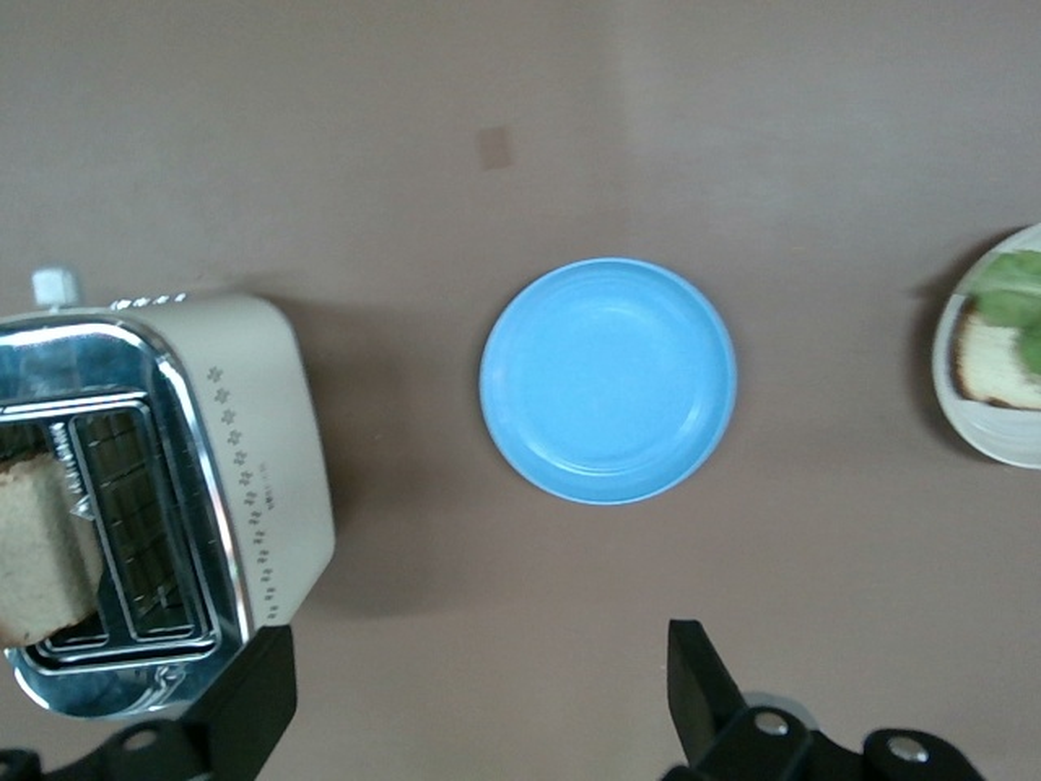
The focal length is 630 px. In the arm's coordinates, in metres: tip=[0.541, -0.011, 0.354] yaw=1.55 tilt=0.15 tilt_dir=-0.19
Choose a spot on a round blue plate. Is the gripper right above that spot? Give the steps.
Round blue plate: at (609, 375)
Going straight down, the gripper lands at: (524, 370)
Gap right in the image ~ 0.068 m
Gap up in the image ~ -0.006 m
Image right, in the arm's axes = (cos(yaw), sin(yaw)) = (cos(1.55), sin(1.55)) = (0.021, 1.000)
Image up, in the arm's axes = (-sin(yaw), cos(yaw)) = (-1.000, 0.021)
Move = gap right * image right + gap up * image up = 0.068 * (0.021, 1.000) + (-0.006) * (-1.000, 0.021) = (0.007, 0.068) m
Target = tip + move = (0.541, -0.011) + (0.007, 0.068) = (0.548, 0.057) m
Length of the move = sqrt(0.007**2 + 0.068**2) = 0.068 m
Lined up (within 0.02 m)? 0.068 >= 0.02, so no
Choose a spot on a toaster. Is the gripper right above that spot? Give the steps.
Toaster: at (171, 407)
Going straight down, the gripper lands at: (524, 370)
Gap right in the image ~ -0.186 m
Gap up in the image ~ 0.018 m (as if seen from straight overhead; perspective puts the point's pixel below the landing spot)
Image right, in the arm's axes = (cos(yaw), sin(yaw)) = (cos(1.55), sin(1.55)) = (0.021, 1.000)
Image up, in the arm's axes = (-sin(yaw), cos(yaw)) = (-1.000, 0.021)
Move = gap right * image right + gap up * image up = -0.186 * (0.021, 1.000) + 0.018 * (-1.000, 0.021) = (-0.022, -0.186) m
Target = tip + move = (0.541, -0.011) + (-0.022, -0.186) = (0.519, -0.197) m
Length of the move = sqrt((-0.022)**2 + (-0.186)**2) = 0.187 m
Lined up (within 0.02 m)? 0.187 >= 0.02, so no
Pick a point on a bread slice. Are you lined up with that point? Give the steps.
Bread slice: at (49, 545)
Going straight down, the gripper lands at: (524, 370)
Gap right in the image ~ -0.267 m
Gap up in the image ~ -0.062 m
Image right, in the arm's axes = (cos(yaw), sin(yaw)) = (cos(1.55), sin(1.55)) = (0.021, 1.000)
Image up, in the arm's axes = (-sin(yaw), cos(yaw)) = (-1.000, 0.021)
Move = gap right * image right + gap up * image up = -0.267 * (0.021, 1.000) + (-0.062) * (-1.000, 0.021) = (0.056, -0.268) m
Target = tip + move = (0.541, -0.011) + (0.056, -0.268) = (0.597, -0.279) m
Length of the move = sqrt(0.056**2 + (-0.268)**2) = 0.274 m
Lined up (within 0.02 m)? 0.274 >= 0.02, so no
